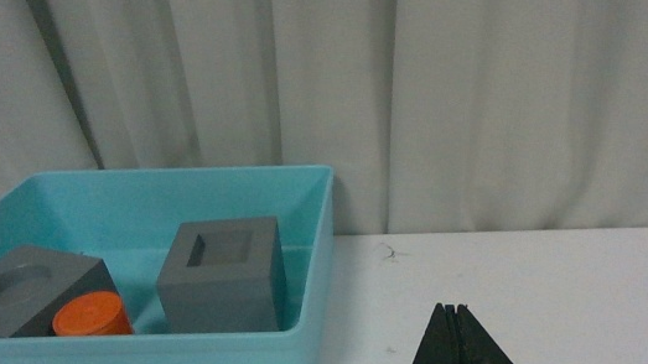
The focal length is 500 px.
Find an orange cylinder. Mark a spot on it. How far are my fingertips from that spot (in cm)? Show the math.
Where the fingertips would meet: at (430, 314), depth ≈ 10.0 cm
Orange cylinder: at (94, 315), depth ≈ 35.8 cm
Forward = object depth - fingertip depth = 35.8 - 10.0 = 25.8 cm
Right of the fingertips ≈ -22.5 cm
Down from the fingertips ≈ 5.9 cm
Straight-line distance = √(forward² + right² + down²) = √(25.8² + (-22.5)² + 5.9²) = 34.7 cm
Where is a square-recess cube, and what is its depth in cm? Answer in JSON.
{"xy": [221, 284], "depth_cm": 39.0}
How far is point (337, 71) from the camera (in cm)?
46.5
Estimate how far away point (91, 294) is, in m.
0.377
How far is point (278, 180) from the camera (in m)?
0.516
